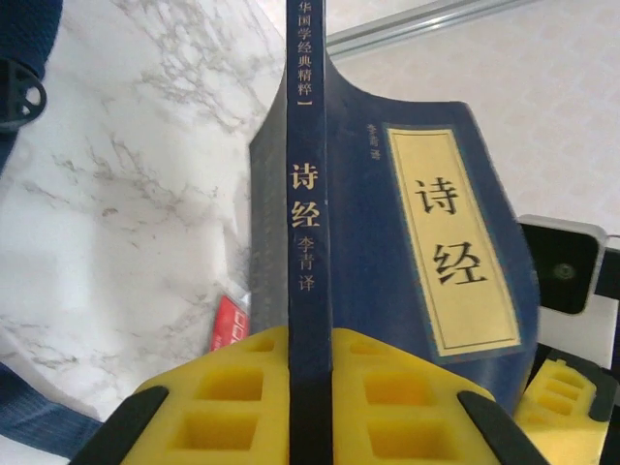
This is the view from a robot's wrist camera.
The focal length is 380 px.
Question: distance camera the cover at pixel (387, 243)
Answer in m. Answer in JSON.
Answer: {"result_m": 0.138}

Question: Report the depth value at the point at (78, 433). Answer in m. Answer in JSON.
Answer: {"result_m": 0.234}

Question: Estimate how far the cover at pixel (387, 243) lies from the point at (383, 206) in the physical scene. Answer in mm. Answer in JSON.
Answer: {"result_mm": 15}

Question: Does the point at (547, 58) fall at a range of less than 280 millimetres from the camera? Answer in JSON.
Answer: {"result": false}

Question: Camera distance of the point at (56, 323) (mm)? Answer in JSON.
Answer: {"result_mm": 234}

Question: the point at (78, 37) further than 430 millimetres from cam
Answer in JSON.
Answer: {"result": false}

